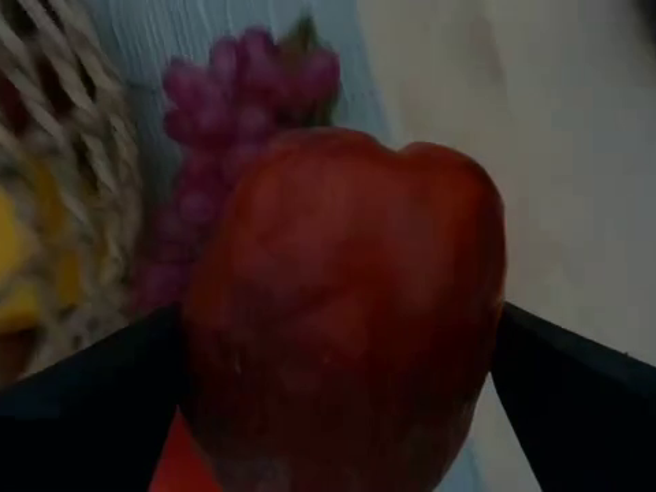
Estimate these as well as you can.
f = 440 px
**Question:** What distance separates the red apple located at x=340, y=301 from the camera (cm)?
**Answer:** 7.8 cm.

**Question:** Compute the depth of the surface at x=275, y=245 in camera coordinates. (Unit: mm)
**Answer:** 80 mm.

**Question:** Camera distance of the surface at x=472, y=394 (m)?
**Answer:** 0.091 m.

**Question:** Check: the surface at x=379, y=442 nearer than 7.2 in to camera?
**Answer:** Yes.

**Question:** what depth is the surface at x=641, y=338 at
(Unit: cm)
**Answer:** 21.8 cm.

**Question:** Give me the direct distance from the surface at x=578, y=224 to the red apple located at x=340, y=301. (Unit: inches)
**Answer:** 7.2 in.

